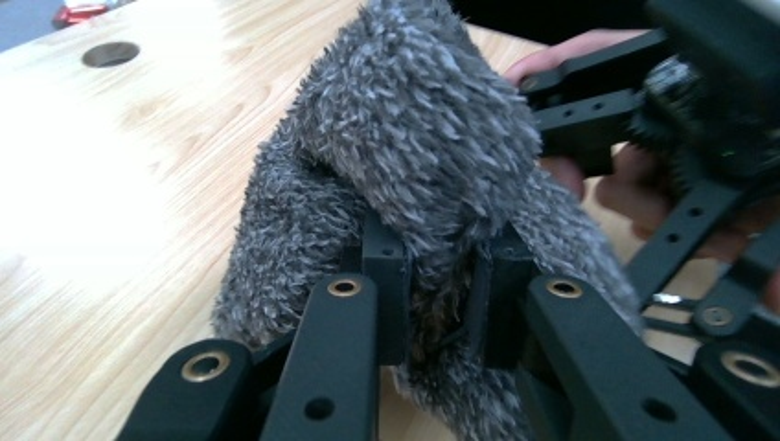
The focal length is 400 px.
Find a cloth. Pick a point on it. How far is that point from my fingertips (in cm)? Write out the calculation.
Where the fingertips would meet: at (425, 227), depth ≈ 11.2 cm
Cloth: at (414, 166), depth ≈ 8.6 cm
Ahead = object depth − fingertip depth = 8.6 − 11.2 = -2.6 cm
Right of the fingertips ≈ -0.4 cm
Down from the fingertips ≈ -1.4 cm
Distance = √(ahead² + right² + down²) = √((-2.6)² + (-0.4)² + (-1.4)²) = 3.0 cm
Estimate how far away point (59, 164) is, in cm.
27.7
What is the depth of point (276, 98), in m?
0.335
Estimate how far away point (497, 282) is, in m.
0.081
